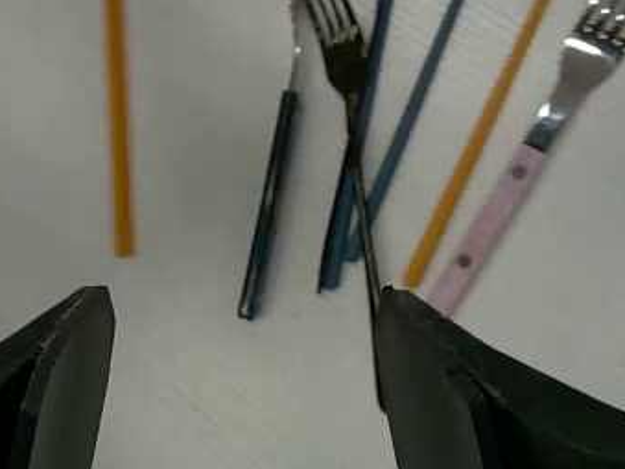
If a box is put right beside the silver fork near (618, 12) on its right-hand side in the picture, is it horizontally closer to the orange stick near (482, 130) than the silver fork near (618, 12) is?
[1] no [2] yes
1
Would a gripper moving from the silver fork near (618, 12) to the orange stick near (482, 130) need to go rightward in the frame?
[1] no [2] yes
1
